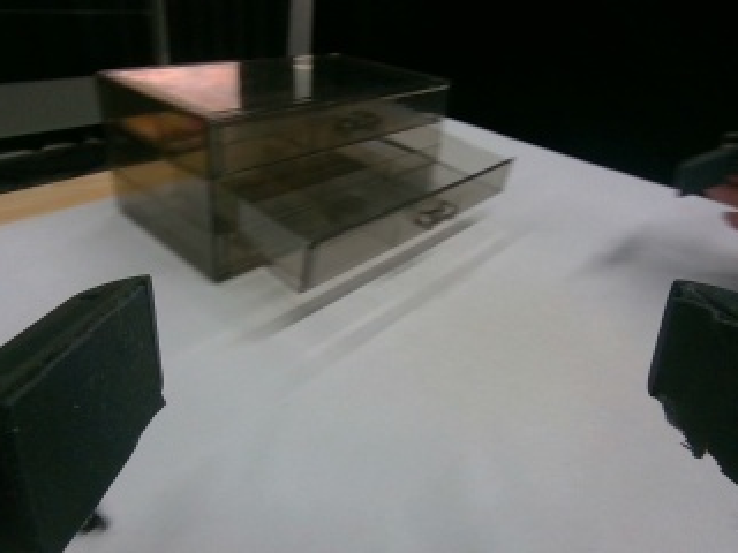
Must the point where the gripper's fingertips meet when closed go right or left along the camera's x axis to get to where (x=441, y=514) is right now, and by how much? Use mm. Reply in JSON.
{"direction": "right", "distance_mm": 23}

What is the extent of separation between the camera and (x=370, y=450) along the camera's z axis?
0.743 ft

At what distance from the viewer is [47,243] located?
0.335 meters

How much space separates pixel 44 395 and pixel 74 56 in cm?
181.4

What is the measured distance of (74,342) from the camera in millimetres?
66

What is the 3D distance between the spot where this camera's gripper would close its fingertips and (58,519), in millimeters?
73

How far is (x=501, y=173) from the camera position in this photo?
1.290 feet

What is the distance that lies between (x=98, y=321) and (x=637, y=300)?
37.0 cm

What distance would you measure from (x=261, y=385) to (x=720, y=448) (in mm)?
208

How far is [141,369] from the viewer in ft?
0.268

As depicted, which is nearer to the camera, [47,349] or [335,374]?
[47,349]

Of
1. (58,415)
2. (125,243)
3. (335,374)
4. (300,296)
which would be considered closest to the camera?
(58,415)

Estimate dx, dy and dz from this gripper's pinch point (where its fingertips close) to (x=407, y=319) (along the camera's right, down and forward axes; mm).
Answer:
(16, 19, 198)

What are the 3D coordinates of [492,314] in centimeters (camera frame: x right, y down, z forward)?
(7.9, 2.5, 32.5)

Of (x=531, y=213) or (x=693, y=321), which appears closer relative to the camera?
(x=693, y=321)

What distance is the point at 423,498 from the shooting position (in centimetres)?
21.0

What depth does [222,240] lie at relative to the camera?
0.303 metres

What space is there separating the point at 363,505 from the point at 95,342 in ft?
0.534

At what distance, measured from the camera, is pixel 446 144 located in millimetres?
433

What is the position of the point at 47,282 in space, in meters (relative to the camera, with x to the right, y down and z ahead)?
(-0.196, 0.004, 0.299)

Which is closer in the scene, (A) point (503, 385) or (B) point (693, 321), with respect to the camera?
(B) point (693, 321)

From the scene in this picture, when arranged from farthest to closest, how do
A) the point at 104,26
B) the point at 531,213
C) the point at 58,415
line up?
1. the point at 104,26
2. the point at 531,213
3. the point at 58,415

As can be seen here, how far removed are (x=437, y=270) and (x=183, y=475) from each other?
0.719ft

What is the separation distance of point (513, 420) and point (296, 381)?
0.364 feet

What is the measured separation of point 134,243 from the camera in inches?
13.69

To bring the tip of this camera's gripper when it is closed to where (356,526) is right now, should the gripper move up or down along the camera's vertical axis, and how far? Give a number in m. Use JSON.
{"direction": "down", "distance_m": 0.091}

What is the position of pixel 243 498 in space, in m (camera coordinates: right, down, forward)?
(-0.051, 0.090, 0.200)
